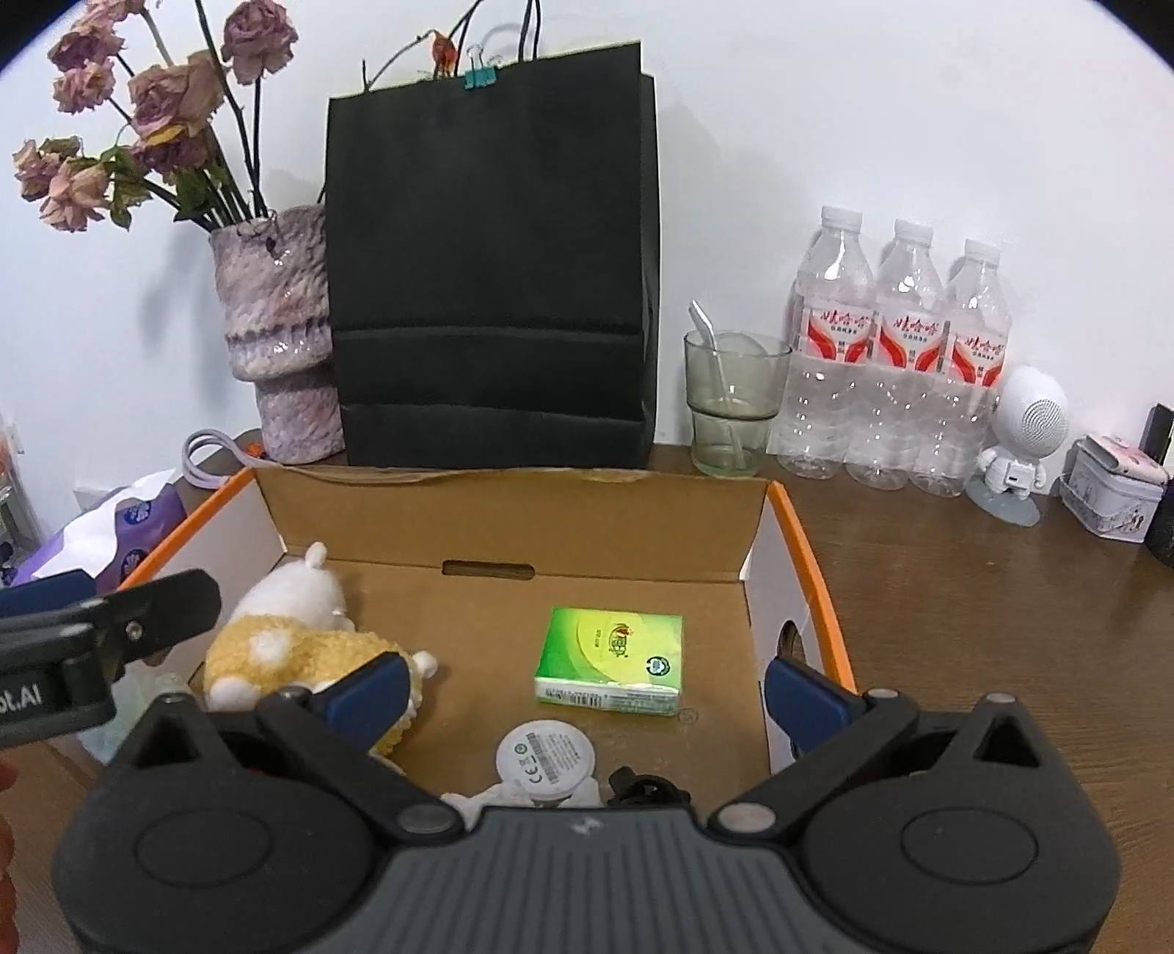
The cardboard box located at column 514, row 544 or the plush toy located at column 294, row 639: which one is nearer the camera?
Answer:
Looks like the plush toy.
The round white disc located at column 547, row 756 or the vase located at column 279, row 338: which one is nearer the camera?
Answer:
Looks like the round white disc.
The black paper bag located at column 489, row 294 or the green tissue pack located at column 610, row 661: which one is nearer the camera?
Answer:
Looks like the green tissue pack.
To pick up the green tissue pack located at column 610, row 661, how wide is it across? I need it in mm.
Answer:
66 mm
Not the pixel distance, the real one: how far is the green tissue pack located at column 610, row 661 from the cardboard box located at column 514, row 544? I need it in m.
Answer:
0.107 m or so.
